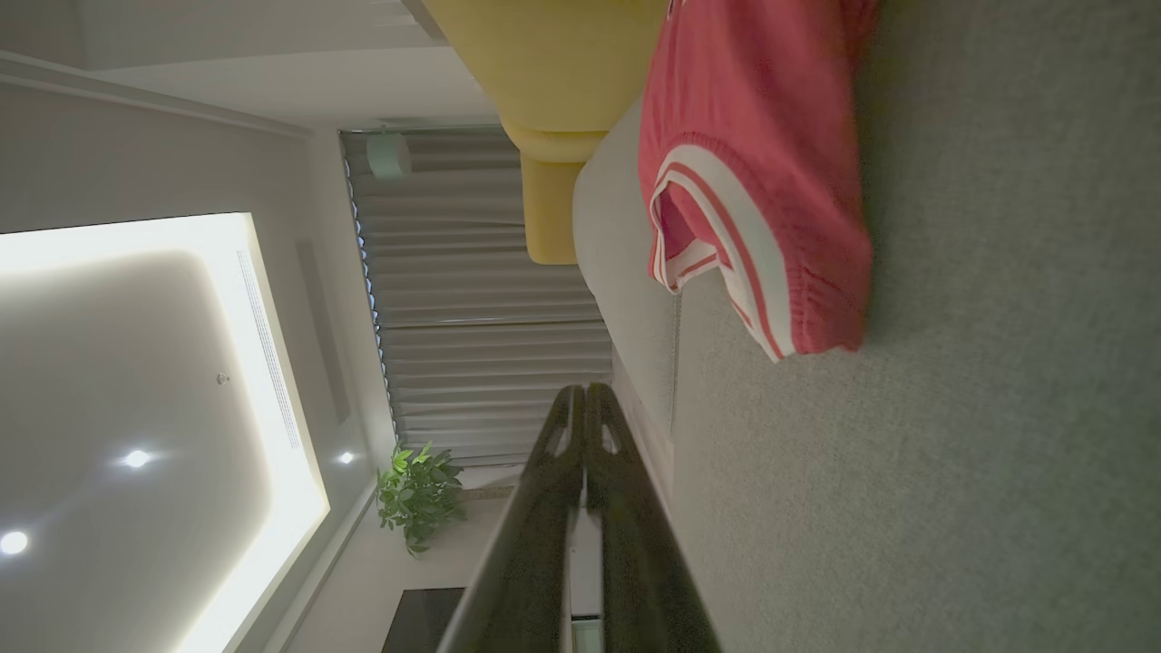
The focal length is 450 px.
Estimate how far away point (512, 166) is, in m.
3.50
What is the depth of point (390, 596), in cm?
298.8
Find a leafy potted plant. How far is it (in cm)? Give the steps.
Position in the image: (417, 493)
Endpoints: (415, 450), (425, 550)
Span in the image = √((425 − 415)² + (550 − 450)²) = 100 px
Actual span ≈ 78.1 cm
Depth = focal length × actual span / span in the image = 450 × 78.1 / 100 = 351.4 cm
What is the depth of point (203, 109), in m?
2.21
